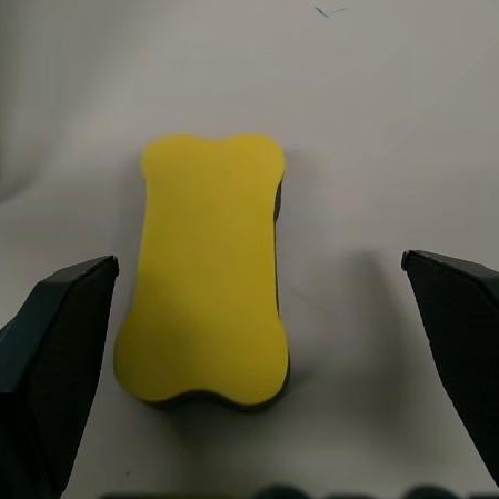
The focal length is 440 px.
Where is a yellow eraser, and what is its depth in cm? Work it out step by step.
Location: (208, 265)
Edge pixels: (201, 137), (201, 393)
Apparent size = 393 - 137 = 256 px
Actual size ≈ 6.1 cm
Distance from the camera = focal length × actual size / apparent size = 440 × 6.1 / 256 = 10.5 cm
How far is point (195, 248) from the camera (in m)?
0.101
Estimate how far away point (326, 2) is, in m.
0.143
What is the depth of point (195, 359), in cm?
9.1
